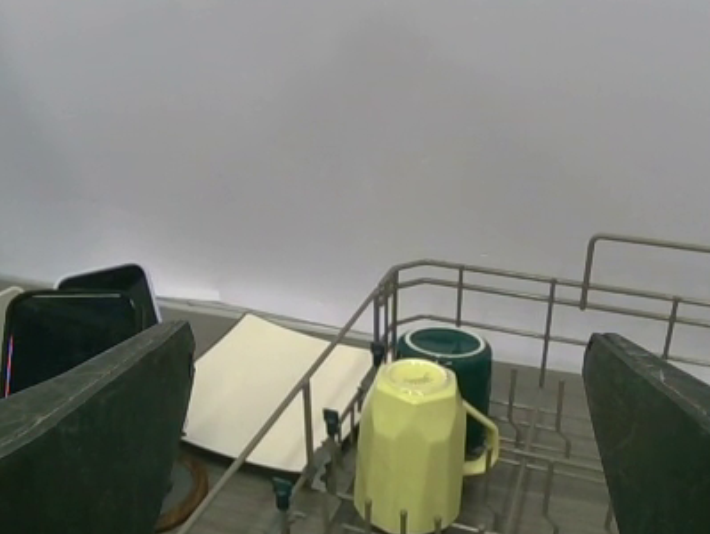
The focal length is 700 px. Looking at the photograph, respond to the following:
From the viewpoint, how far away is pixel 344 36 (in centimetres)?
73.1

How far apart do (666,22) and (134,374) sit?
25.39 inches

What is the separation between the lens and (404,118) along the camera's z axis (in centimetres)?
74.9

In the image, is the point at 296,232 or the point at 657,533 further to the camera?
the point at 296,232

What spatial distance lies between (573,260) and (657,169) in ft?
0.44

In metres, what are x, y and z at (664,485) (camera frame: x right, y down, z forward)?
(0.047, 0.033, 0.102)

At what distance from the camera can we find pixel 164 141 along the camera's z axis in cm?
86.6

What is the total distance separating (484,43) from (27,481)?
0.67 metres

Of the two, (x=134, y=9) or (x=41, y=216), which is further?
(x=41, y=216)

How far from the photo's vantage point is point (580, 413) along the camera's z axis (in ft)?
2.27

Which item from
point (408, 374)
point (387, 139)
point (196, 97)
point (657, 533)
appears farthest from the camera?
point (196, 97)

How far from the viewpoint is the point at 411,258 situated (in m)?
0.82

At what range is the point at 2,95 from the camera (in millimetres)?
916

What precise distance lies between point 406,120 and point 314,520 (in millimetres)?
415

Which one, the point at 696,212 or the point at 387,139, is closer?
the point at 696,212

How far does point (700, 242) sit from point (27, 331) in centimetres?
62.1

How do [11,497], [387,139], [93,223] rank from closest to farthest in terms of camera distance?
[11,497], [387,139], [93,223]

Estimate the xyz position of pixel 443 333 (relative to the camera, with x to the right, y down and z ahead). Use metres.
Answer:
(0.078, 0.058, 0.604)

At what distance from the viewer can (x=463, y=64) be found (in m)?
0.70

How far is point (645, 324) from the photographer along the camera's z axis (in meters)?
0.76

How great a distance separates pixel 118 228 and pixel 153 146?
0.468 feet

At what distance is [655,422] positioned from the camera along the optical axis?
105 millimetres

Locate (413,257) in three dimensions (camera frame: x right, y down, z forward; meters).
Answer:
(0.070, -0.012, 0.821)
